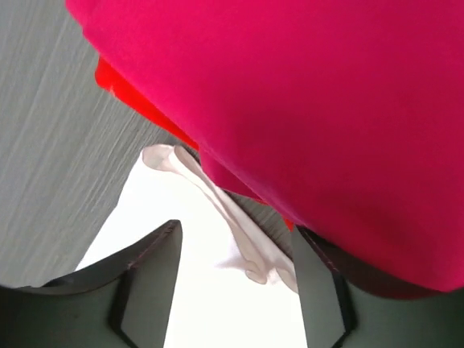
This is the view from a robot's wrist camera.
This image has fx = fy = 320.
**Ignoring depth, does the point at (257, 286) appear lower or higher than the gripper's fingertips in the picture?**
lower

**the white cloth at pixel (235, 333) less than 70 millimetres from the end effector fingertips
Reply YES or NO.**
NO

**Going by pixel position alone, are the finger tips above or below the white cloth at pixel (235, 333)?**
above

